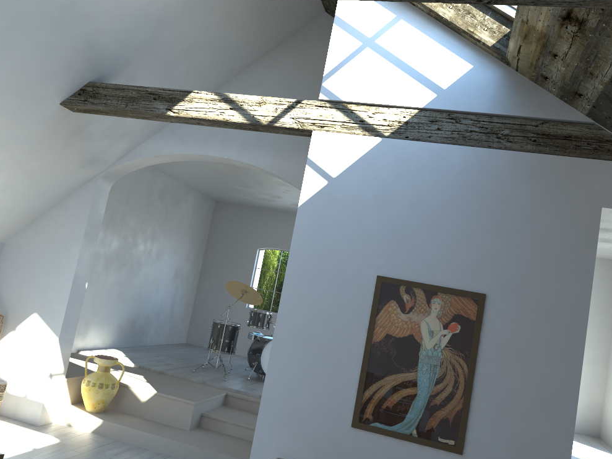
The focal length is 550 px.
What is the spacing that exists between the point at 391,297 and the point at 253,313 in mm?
4792

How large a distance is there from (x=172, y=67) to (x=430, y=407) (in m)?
3.77

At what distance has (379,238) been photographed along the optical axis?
12.8 feet

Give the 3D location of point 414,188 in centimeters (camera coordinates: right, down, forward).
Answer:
(78, -29, 391)

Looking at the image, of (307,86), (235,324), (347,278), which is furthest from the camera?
(235,324)

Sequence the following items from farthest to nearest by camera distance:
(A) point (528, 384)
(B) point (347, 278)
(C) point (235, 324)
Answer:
1. (C) point (235, 324)
2. (B) point (347, 278)
3. (A) point (528, 384)

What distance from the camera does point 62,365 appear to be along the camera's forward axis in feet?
19.6

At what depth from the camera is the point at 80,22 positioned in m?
4.20

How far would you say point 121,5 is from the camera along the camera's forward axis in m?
4.27

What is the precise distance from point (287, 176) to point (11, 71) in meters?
2.56

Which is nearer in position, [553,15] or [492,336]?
[553,15]

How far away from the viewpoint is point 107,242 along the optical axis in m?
8.09

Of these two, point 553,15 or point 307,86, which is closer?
point 553,15

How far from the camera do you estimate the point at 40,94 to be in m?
4.61

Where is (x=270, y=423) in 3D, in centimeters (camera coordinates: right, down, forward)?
(-25, 137, 389)

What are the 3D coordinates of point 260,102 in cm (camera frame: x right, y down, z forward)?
(-36, -101, 435)

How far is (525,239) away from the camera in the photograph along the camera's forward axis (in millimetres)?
3672

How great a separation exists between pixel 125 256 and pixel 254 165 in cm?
388

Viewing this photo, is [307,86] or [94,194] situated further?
[94,194]

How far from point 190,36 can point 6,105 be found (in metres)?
1.66

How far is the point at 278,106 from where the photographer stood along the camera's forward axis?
4299mm

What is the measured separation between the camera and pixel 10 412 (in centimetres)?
586

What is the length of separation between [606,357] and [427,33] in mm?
7431
